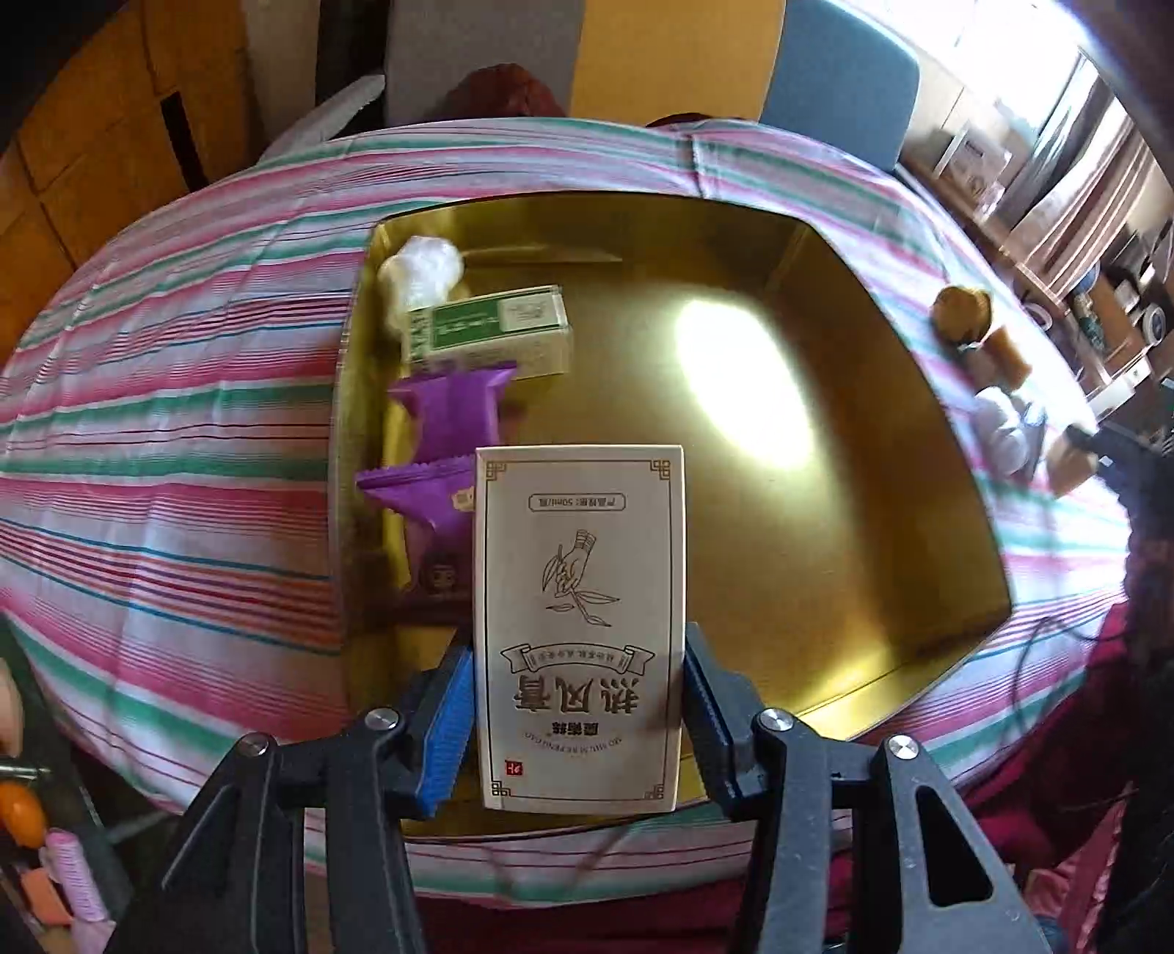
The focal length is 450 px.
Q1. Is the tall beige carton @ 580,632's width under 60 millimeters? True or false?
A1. true

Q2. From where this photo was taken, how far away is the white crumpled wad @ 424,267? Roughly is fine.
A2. 187 millimeters

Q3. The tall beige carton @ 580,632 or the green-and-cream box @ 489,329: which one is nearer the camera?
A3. the tall beige carton

